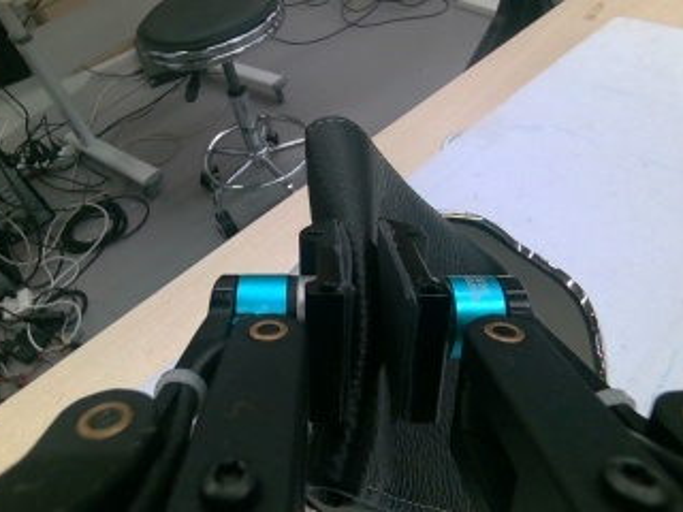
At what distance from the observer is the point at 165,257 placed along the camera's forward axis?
1.203 m

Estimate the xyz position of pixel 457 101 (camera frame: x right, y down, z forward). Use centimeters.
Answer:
(11.1, -14.8, 44.9)

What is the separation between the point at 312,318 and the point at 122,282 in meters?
1.223

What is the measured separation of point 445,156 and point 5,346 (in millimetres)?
1195

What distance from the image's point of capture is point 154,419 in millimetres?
58

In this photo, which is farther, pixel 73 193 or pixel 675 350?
pixel 73 193

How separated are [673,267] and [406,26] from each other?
1.804 metres

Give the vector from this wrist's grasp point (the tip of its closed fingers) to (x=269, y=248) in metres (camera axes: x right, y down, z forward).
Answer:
(-0.060, -0.013, 0.245)

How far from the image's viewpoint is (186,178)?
1.400 meters

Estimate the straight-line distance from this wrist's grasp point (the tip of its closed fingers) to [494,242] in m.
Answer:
0.100

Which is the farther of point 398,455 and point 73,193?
point 73,193

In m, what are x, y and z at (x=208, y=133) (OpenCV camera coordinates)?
(-0.449, -0.412, 1.534)

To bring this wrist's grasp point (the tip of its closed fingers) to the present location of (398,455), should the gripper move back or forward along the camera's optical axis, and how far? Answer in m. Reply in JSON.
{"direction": "back", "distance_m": 0.022}

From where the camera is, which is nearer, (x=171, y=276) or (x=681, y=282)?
(x=681, y=282)

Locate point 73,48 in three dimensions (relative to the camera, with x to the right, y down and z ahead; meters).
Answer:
(-0.811, -0.630, 1.353)

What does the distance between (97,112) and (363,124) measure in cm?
106.1

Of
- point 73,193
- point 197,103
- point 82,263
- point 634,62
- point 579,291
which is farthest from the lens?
point 197,103

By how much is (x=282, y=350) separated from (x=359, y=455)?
0.107 ft

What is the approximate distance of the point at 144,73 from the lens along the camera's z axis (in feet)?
6.168

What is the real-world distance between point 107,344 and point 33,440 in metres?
0.073

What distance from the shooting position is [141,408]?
5.9 centimetres

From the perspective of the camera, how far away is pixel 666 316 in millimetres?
265

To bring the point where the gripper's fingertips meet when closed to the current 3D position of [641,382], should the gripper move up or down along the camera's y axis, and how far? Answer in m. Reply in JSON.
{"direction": "down", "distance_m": 0.058}

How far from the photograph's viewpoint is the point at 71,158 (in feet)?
5.031

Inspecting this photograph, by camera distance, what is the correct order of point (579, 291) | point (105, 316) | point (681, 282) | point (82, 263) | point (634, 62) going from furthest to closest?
point (82, 263) > point (105, 316) > point (634, 62) > point (681, 282) > point (579, 291)

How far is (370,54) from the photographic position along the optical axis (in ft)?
5.692

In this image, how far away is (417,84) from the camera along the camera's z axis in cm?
157.0
